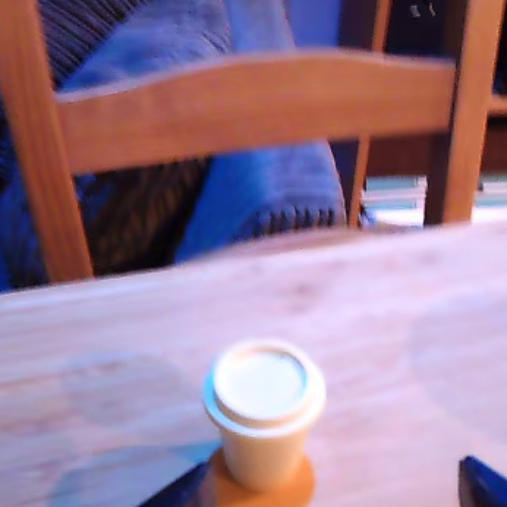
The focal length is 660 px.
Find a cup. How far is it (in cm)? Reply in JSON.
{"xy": [265, 390], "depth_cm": 19.6}
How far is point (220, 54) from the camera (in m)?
0.746
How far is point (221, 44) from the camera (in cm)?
77.1
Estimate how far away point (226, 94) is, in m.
0.427
